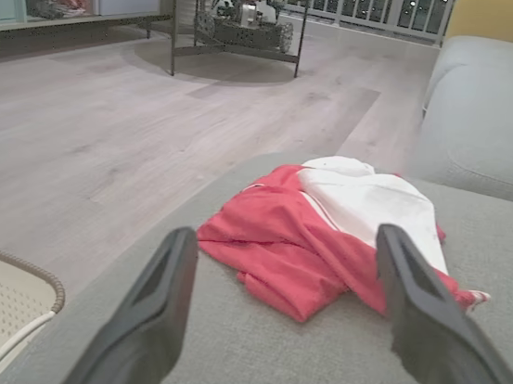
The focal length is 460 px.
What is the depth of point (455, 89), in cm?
123.8
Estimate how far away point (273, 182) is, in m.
0.431
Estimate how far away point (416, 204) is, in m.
0.393
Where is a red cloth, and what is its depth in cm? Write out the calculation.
Location: (297, 258)
Edge pixels: (259, 298), (336, 230)
Size in the image = √((336 − 259)² + (298 − 230)²) = 103 px
Real size ≈ 7.4 cm
Distance = focal length × real size / size in the image = 460 × 7.4 / 103 = 33.0 cm
